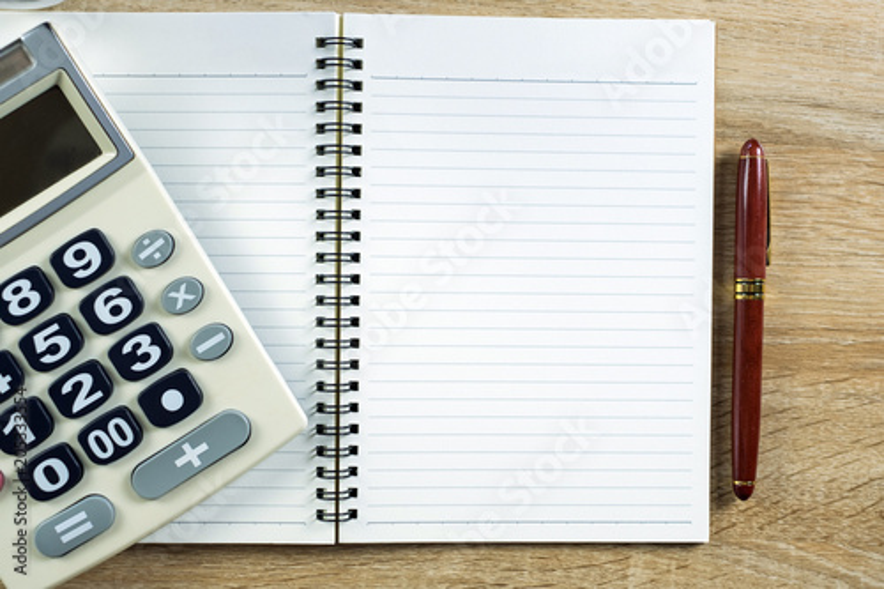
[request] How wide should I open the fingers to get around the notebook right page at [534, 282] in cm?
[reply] 13.8
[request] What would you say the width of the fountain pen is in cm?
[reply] 1.1
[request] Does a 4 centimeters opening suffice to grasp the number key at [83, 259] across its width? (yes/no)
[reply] Yes
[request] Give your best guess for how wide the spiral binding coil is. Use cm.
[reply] 1.5
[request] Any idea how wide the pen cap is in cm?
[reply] 1.1
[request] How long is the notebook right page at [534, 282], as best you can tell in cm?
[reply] 20.5
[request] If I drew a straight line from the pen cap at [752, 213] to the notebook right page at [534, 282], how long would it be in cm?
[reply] 8.9
